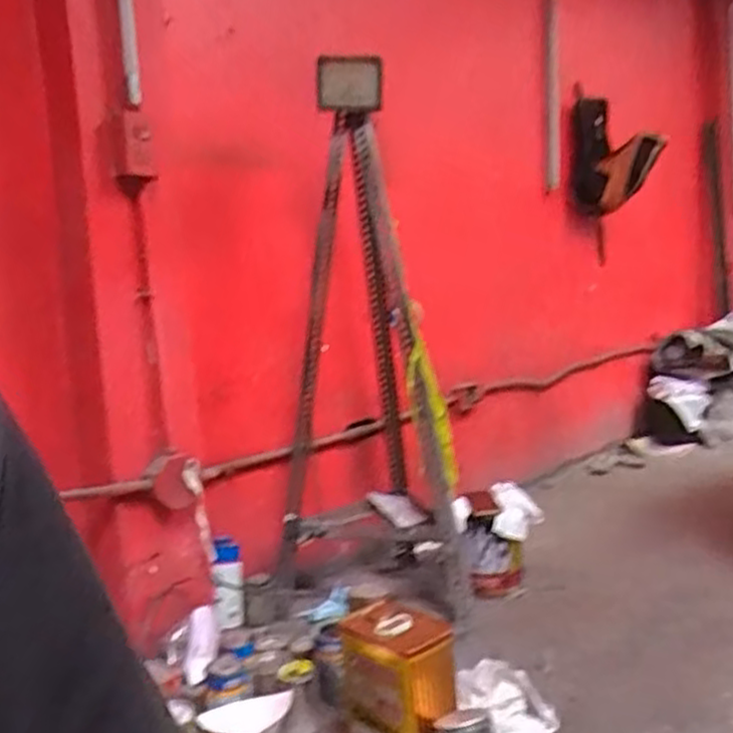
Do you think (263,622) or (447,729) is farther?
(263,622)

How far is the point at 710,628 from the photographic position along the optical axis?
155.5cm

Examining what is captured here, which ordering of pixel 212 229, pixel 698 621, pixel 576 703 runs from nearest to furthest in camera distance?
pixel 576 703 → pixel 698 621 → pixel 212 229

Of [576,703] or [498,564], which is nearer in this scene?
[576,703]

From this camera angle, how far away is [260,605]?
1.664 m

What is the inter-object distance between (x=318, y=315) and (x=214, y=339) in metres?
0.272

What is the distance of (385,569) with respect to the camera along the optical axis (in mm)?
2017

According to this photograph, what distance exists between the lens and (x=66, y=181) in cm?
140.4

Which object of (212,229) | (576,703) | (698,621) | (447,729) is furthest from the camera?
(212,229)

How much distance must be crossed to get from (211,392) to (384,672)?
0.939m

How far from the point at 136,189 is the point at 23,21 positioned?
367mm

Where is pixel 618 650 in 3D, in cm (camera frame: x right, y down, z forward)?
(50.3, 56.7, 151.3)

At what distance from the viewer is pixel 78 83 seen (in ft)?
4.478

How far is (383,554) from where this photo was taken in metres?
2.034

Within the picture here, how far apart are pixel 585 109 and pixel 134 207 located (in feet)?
5.877

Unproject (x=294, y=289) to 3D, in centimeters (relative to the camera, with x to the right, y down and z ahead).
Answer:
(-16.6, -17.7, 174.6)

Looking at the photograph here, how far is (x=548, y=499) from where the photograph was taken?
2.571 meters

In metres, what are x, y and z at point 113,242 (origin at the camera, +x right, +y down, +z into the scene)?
(-0.469, -0.230, 1.407)

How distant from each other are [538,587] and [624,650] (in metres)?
0.406

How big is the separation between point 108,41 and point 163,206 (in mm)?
437

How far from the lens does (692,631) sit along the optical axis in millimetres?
1554

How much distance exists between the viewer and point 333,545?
2035 mm

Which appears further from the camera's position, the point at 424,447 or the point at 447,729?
the point at 424,447
